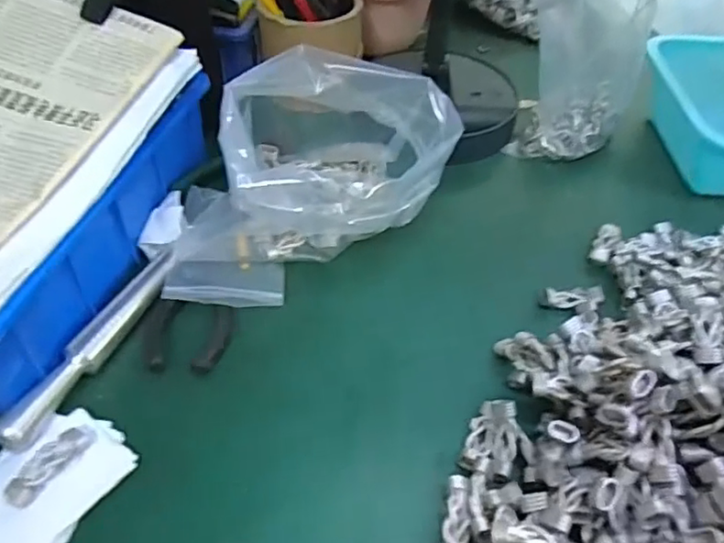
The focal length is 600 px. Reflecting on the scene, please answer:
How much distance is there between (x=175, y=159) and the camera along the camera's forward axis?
46.3 centimetres

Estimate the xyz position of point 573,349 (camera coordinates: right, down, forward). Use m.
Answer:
(0.132, 0.048, 0.372)

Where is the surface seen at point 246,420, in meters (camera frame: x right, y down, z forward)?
(-0.072, 0.093, 0.371)

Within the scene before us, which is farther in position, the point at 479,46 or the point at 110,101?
the point at 479,46

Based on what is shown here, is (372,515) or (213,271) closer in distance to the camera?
(372,515)

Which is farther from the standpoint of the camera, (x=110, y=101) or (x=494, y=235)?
(x=494, y=235)

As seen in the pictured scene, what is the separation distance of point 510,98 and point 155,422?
438mm

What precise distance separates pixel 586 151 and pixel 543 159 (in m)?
0.038

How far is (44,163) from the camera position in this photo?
362mm

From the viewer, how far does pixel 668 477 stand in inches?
11.98

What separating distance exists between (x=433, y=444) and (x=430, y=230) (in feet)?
0.658

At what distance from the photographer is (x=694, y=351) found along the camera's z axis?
0.352m

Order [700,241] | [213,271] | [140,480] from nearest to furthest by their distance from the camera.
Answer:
1. [140,480]
2. [213,271]
3. [700,241]

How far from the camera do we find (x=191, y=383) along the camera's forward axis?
381 millimetres

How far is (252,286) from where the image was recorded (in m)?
0.425

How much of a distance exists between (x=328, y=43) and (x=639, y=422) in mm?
421

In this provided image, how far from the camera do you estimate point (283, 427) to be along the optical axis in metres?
0.371

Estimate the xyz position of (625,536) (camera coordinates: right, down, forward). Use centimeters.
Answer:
(13.5, 13.5, 30.5)

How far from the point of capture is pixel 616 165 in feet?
1.831

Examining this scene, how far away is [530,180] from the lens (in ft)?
1.807

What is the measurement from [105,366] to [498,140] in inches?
15.60

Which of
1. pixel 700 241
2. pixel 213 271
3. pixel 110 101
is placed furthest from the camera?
pixel 700 241

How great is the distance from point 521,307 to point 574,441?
0.130 m
